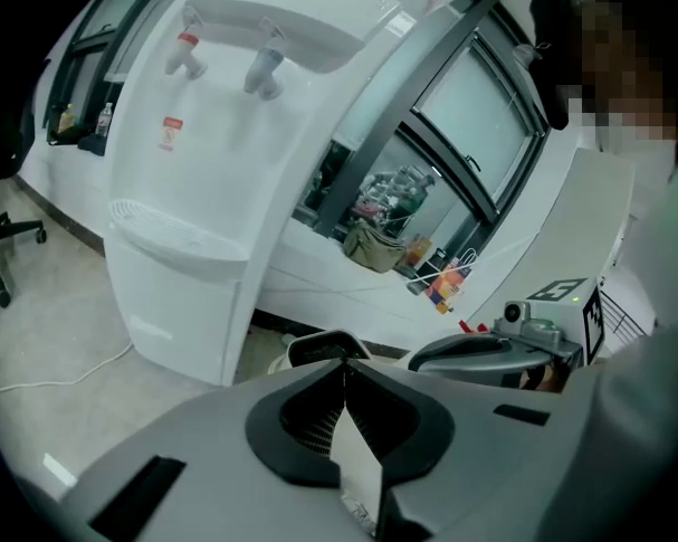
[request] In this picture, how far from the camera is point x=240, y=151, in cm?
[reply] 15.9 cm
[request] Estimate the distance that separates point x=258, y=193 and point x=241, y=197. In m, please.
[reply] 0.023 m
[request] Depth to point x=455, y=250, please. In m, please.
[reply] 1.041 m
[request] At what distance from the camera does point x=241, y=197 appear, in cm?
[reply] 18.6 cm
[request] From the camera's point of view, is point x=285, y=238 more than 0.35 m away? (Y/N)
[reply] Y
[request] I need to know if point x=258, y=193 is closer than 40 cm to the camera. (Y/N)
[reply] Y
